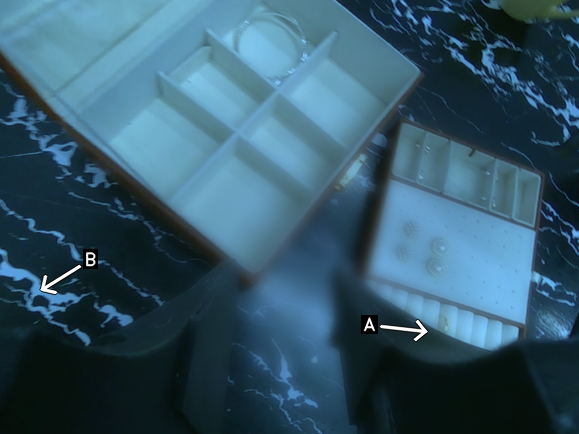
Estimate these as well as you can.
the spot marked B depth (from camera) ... 28.6 cm
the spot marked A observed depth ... 8.1 cm
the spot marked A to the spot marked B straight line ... 29.8 cm
